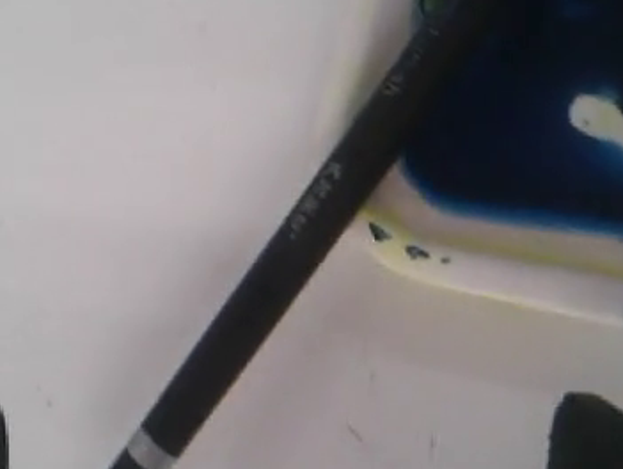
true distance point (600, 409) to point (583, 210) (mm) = 64
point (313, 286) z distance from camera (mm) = 188
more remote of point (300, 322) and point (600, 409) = point (300, 322)
